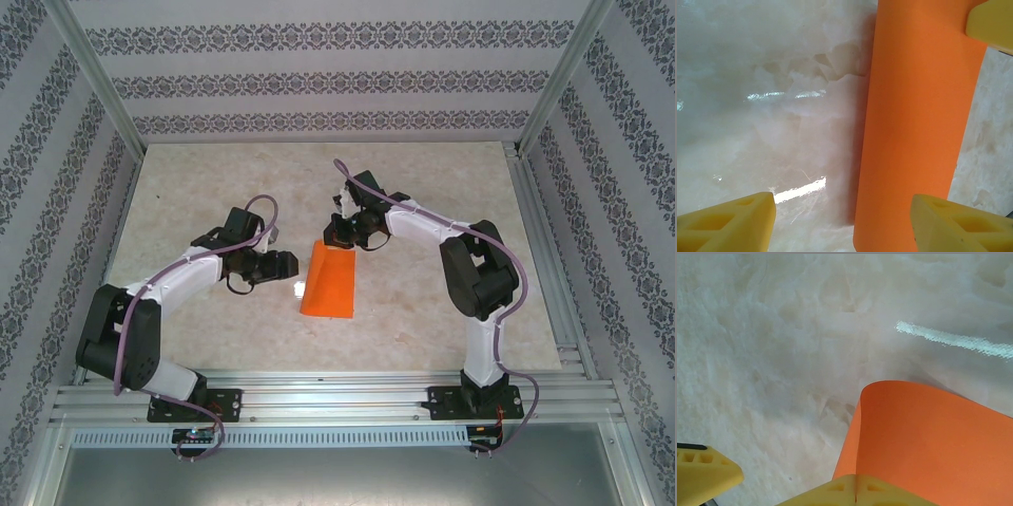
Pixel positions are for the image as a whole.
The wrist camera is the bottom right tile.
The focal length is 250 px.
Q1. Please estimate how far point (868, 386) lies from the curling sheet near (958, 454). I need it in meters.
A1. 0.067 meters.

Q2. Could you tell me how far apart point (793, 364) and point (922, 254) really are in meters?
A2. 0.132 meters.

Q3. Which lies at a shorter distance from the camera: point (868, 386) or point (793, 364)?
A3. Point (868, 386).

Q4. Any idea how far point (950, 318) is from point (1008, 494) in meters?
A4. 0.091 meters.

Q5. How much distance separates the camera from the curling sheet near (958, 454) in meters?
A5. 0.128 meters.

